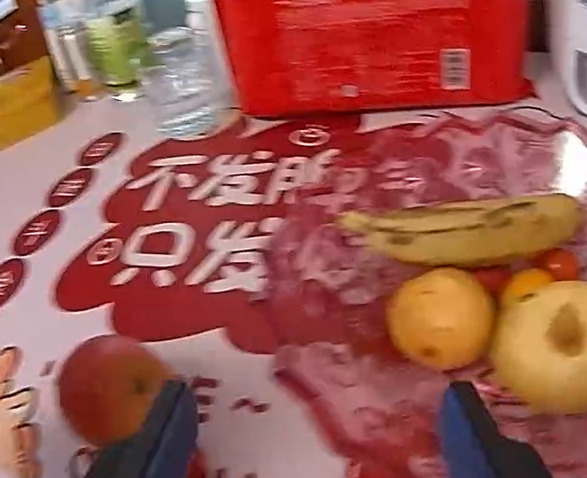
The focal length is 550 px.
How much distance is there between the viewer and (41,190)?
21.10 inches

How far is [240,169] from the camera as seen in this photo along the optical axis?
48.6cm

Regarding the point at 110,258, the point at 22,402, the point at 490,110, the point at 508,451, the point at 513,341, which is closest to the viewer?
the point at 508,451

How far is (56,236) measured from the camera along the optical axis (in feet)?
1.525

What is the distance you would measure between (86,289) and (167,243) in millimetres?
75

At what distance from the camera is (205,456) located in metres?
0.283

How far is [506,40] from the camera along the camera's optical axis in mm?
445

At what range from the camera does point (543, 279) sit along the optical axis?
0.935 feet

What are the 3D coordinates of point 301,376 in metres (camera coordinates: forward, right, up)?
(0.230, 0.003, -0.060)

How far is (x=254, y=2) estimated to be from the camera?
44.9 cm

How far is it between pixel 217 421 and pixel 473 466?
0.231 meters

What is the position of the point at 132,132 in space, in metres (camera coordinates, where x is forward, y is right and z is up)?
(0.585, -0.183, 0.120)

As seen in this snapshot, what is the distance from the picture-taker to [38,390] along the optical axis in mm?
337

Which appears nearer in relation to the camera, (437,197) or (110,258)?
(437,197)

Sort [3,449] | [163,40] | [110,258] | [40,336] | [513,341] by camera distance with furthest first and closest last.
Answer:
[163,40], [110,258], [40,336], [3,449], [513,341]

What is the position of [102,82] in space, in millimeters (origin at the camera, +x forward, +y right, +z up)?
(675, -258, 210)

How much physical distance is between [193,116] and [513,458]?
1.691ft

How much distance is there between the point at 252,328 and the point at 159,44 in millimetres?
414

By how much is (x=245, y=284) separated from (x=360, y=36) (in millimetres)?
245

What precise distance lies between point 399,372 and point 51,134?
21.62 inches

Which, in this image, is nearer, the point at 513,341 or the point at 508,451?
the point at 508,451

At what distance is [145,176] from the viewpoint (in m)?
0.508

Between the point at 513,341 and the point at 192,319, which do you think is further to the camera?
the point at 192,319
